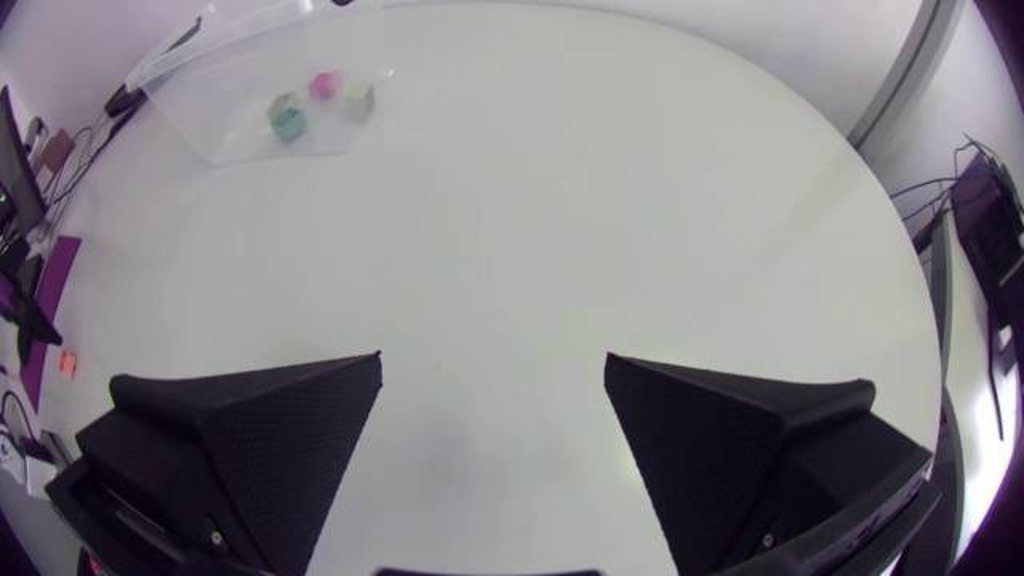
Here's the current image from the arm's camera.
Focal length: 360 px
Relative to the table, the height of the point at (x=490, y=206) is 0.0 centimeters.
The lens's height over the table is 23.6 centimeters.
